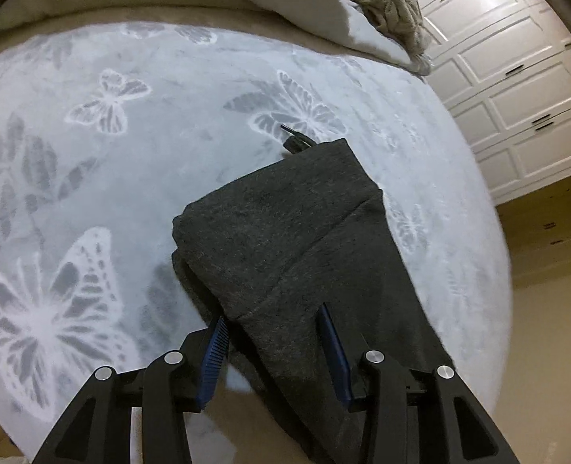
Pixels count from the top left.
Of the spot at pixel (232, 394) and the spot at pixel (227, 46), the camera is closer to the spot at pixel (232, 394).
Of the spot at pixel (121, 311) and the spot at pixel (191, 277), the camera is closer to the spot at pixel (121, 311).
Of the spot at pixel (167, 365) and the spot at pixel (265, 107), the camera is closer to the spot at pixel (167, 365).
